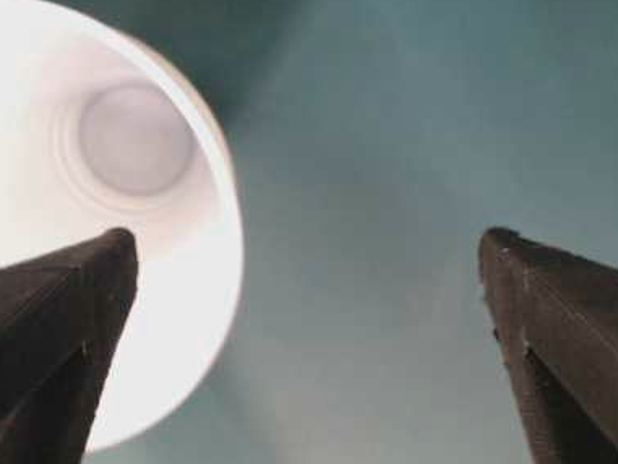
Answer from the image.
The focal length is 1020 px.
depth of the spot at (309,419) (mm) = 263
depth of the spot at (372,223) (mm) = 246
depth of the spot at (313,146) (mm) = 243
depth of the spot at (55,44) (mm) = 208
